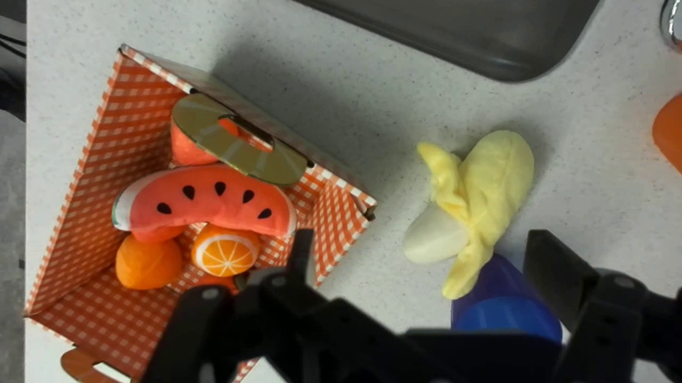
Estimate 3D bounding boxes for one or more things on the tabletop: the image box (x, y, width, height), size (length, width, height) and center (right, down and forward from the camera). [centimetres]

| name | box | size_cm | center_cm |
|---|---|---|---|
| plush banana toy | [403, 131, 131, 168] | [10.8, 7.8, 8.1] | [9.2, 0.8, 29.0] |

